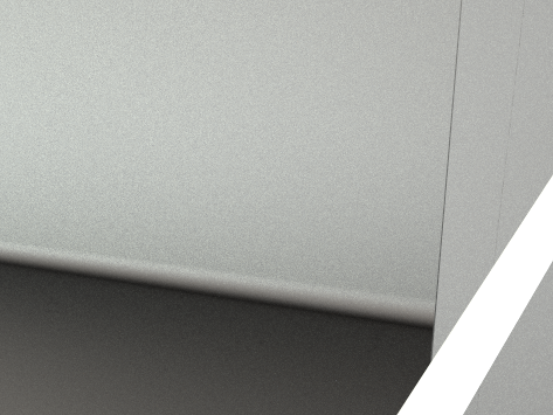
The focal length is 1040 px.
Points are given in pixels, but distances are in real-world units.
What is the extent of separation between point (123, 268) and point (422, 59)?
17 centimetres

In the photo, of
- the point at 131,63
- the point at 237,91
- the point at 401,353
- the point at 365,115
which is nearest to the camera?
the point at 401,353

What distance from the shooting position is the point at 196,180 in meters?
0.46

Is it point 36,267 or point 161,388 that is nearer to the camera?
point 161,388

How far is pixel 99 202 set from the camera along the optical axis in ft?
1.60

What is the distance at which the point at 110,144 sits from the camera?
1.60 ft

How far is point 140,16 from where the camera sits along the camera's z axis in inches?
18.8

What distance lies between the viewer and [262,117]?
44cm

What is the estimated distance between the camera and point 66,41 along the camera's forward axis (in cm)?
51

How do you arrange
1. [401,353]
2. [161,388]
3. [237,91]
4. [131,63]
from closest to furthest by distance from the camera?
[161,388] < [401,353] < [237,91] < [131,63]

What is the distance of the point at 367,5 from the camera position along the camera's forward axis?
0.41 metres

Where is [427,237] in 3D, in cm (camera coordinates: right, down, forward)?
(6, 1, 39)

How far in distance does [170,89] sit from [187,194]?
0.16 ft

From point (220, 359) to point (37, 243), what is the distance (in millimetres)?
252

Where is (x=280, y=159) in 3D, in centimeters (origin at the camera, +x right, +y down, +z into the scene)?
(0, -2, 43)

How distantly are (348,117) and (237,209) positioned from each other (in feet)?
0.21

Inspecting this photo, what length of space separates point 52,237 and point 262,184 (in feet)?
0.41

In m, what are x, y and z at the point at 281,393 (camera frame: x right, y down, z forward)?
(0.00, 0.04, 0.24)

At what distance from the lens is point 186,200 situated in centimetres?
46

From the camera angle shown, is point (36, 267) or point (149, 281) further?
point (36, 267)

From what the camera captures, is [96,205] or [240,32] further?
[96,205]

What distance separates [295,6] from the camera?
0.43 meters

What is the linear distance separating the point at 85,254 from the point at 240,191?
3.6 inches
